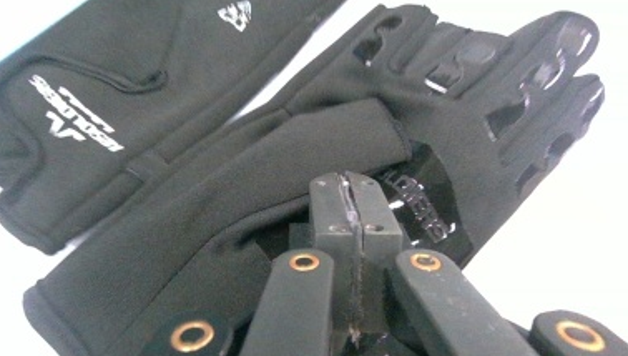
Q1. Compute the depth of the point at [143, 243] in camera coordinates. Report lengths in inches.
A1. The estimated depth of the point at [143, 243] from the camera is 4.6in.

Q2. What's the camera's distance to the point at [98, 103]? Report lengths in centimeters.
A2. From where the picture was taken, the point at [98, 103] is about 14.2cm away.

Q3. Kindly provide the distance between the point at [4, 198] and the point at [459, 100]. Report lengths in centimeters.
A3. The Euclidean distance from the point at [4, 198] to the point at [459, 100] measures 16.9cm.

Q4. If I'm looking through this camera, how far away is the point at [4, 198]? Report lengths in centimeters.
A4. Along the camera's viewing axis, the point at [4, 198] is 12.5cm out.

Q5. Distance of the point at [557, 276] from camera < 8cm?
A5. no

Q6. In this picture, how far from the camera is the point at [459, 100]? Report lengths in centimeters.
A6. Seen from the camera, the point at [459, 100] lies at a depth of 13.8cm.

